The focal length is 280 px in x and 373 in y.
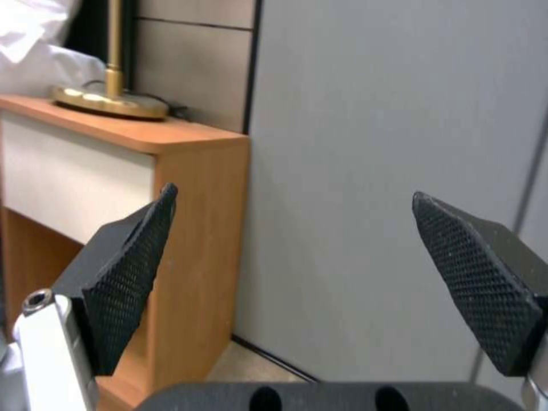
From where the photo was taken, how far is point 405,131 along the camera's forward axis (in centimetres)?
53.5

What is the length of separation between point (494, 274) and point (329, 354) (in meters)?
0.62

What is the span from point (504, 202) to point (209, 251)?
549mm

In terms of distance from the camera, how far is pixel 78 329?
2.89 inches

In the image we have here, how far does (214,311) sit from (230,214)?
16.9cm

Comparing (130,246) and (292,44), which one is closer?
(130,246)

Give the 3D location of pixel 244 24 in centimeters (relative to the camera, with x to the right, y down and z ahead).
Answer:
(-7.2, -31.6, 64.7)

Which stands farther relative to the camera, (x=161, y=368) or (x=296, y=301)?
(x=296, y=301)

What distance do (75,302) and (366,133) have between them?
56.2cm

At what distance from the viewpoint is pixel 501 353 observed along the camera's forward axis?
0.260 feet

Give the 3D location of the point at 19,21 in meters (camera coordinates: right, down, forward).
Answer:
(-0.513, -0.276, 0.557)

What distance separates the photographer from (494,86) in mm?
472

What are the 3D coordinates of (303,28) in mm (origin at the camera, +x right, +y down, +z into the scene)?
(62, -284, 597)

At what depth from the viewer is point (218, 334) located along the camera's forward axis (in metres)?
0.67

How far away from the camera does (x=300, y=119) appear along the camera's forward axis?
619 millimetres

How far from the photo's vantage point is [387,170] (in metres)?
0.56

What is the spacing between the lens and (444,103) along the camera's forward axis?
1.654 ft

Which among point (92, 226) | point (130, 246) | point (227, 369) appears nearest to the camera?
point (130, 246)

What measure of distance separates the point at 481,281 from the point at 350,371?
61.8 centimetres

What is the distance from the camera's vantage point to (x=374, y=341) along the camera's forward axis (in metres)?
0.60

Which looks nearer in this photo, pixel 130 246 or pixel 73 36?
pixel 130 246

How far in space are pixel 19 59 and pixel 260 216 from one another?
1.772 feet

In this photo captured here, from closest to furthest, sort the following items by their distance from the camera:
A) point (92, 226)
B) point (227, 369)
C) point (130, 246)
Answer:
point (130, 246), point (92, 226), point (227, 369)
